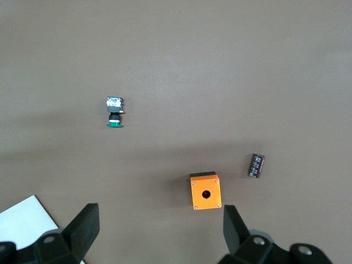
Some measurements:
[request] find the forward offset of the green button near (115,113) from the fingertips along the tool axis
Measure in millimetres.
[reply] Estimated 410 mm.
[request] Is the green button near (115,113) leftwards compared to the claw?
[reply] yes
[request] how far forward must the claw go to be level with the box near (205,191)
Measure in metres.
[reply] Roughly 0.374 m.
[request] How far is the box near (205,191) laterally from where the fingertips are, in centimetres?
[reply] 8.7 cm right.
